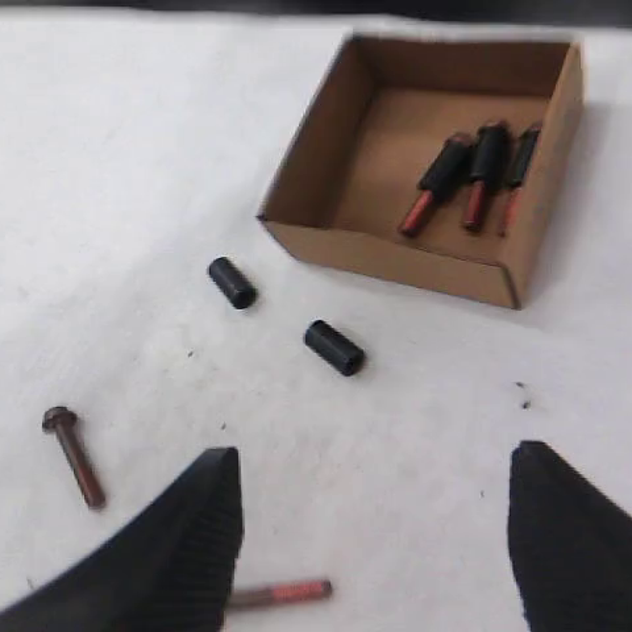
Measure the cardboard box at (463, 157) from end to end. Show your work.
Physical size ≈ 15.9 cm
Endpoints: (302, 121), (562, 179)
Apparent size = sqrt((562 - 302)^2 + (179 - 121)^2) = 266 px
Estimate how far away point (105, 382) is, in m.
0.399
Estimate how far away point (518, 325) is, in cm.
34.1
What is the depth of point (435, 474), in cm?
31.8
